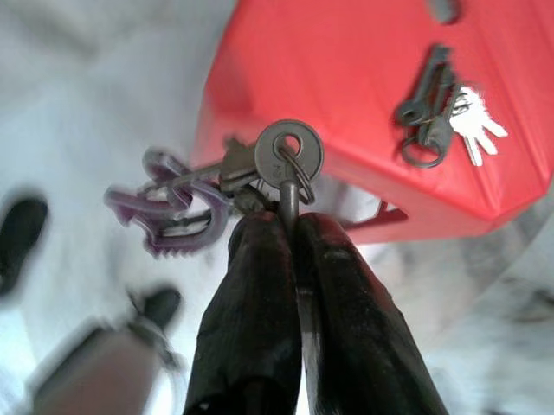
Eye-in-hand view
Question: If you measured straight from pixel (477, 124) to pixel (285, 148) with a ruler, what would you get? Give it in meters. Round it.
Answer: 0.20 m

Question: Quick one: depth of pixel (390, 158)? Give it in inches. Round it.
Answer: 9 in

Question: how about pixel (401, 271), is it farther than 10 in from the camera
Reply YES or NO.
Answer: YES

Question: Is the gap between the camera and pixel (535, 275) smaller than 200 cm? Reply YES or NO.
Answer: YES

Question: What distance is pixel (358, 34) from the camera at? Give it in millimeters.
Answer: 230 mm

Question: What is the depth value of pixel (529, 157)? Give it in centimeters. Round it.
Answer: 25 cm

